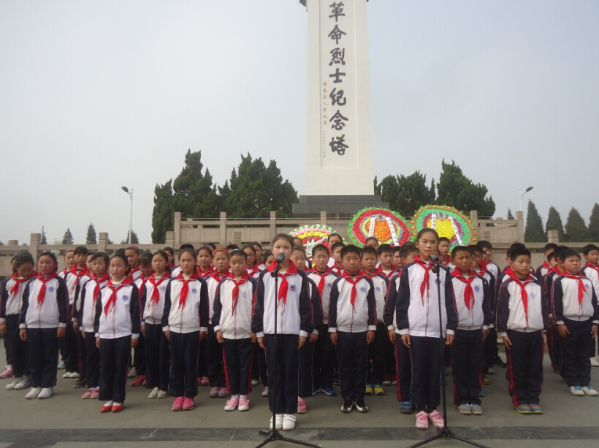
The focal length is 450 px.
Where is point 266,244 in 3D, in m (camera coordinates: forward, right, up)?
(11.04, -0.79, -0.49)

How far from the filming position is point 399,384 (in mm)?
3615

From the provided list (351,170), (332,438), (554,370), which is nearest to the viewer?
(332,438)

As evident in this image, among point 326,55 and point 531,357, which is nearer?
point 531,357

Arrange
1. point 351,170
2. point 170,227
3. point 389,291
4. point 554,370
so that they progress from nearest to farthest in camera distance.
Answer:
point 389,291, point 554,370, point 351,170, point 170,227

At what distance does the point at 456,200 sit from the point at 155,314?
21299mm

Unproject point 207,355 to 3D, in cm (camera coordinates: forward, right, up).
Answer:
(438, -88, -127)

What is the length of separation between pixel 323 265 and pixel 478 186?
21395mm

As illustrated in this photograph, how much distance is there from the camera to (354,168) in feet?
43.8

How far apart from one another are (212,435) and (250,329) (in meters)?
0.93

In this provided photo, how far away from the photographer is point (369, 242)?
565 centimetres

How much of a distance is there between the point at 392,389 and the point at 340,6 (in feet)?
42.1

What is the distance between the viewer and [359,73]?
44.4 ft

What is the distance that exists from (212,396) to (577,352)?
342 cm

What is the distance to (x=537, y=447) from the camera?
110 inches

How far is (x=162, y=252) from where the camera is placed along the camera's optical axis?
4653 mm

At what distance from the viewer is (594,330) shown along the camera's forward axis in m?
4.21

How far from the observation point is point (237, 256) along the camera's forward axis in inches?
155

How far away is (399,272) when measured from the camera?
13.1 ft

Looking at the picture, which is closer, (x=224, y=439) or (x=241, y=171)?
(x=224, y=439)

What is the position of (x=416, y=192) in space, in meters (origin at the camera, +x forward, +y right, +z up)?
(24.11, 6.24, 1.66)

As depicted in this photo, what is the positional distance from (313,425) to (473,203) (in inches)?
853

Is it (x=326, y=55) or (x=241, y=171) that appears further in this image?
(x=241, y=171)
